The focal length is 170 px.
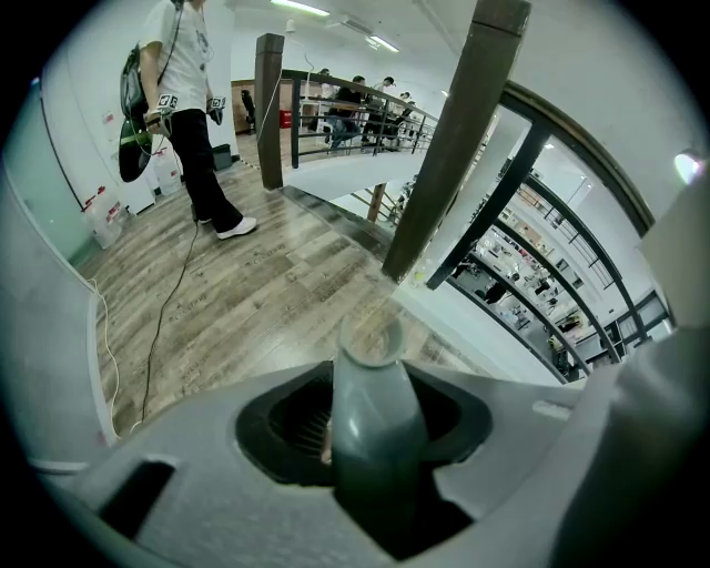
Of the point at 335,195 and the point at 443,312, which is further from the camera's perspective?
the point at 335,195

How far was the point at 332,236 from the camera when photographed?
3.805 feet

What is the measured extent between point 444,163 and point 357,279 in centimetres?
71.4

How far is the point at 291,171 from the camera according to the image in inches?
59.63

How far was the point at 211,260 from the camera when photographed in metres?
0.868

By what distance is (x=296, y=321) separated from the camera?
0.775 m

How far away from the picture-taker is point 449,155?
17.62 inches

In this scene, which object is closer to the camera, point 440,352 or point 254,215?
point 440,352

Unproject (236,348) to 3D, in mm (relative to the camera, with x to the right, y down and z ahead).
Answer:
(-564, 311, 637)

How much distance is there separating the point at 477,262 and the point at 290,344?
91.2 centimetres

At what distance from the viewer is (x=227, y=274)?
2.751 feet

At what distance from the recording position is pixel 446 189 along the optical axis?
0.530 m

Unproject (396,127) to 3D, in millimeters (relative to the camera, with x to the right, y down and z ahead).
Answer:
(724, -3034, 2549)

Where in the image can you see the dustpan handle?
(371, 427)

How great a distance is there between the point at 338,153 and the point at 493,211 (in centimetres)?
269.3

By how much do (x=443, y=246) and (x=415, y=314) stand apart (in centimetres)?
39.6

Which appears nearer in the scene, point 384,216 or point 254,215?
point 254,215

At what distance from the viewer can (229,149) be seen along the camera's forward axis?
1560mm
